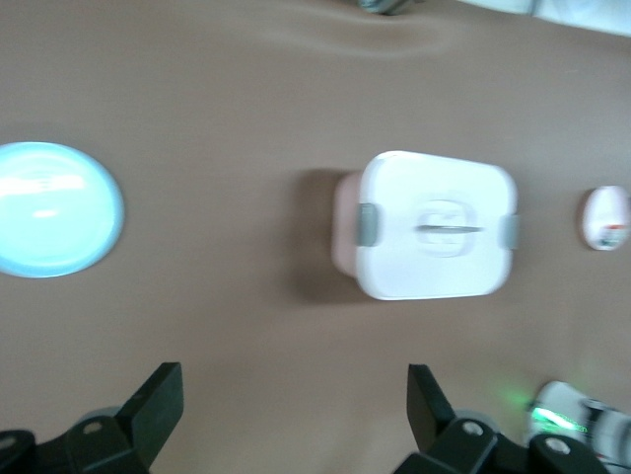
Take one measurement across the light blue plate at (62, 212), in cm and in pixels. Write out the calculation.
True span ≈ 18.1 cm
Edge pixels: (62, 145), (62, 275)
Span in pixels = 275 − 145 = 130 px
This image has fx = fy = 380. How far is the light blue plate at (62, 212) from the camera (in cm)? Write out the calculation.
Distance from the camera = focal length × true span ÷ span in pixels = 380 × 18.1 ÷ 130 = 52.9 cm
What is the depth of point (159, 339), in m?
0.614
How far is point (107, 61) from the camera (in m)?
0.556
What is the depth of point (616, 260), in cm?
115.2
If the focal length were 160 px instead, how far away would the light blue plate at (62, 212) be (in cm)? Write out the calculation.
Distance from the camera = focal length × true span ÷ span in pixels = 160 × 18.1 ÷ 130 = 22.3 cm
